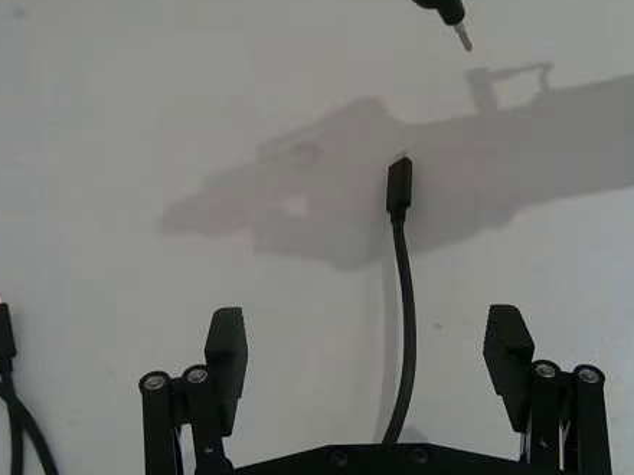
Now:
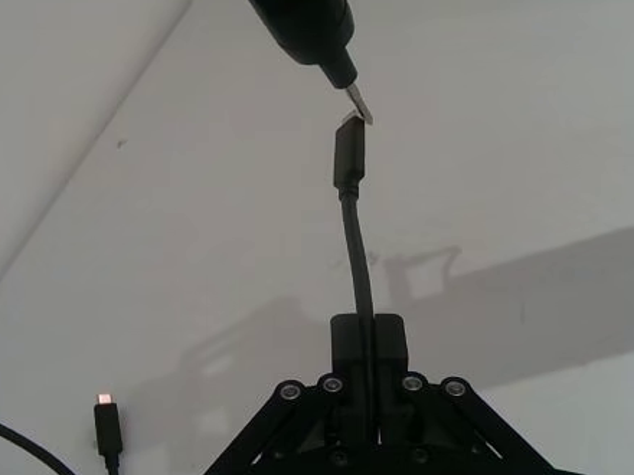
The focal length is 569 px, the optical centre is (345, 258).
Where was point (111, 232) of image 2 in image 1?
[6, 115]
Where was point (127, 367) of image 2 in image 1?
[22, 266]
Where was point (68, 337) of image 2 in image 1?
out of view
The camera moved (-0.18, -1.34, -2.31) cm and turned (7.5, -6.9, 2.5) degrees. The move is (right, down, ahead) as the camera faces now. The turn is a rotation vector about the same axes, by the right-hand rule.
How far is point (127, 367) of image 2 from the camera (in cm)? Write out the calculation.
In image 1: (22, 266)
Lens distortion: small
Without the rotation = (22, 266) rotated by (-7.5, 6.9, -2.5) degrees = (106, 351)
Disparity in x = 106 - 127 = -21 px
Pixels from centre = 106 - 345 = -239 px
Depth = (focal length × move right - pixels from centre × move ahead) / disparity = (569 × (-0.18) - (-239) × (-2.31)) / (-21) = (-102.42 - 552.09) / (-21) = -654.51 / (-21) = 31.2 cm
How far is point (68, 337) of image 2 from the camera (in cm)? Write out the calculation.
In image 1: out of view, so can't triangulate
Estimated depth ≈ 33.0 cm
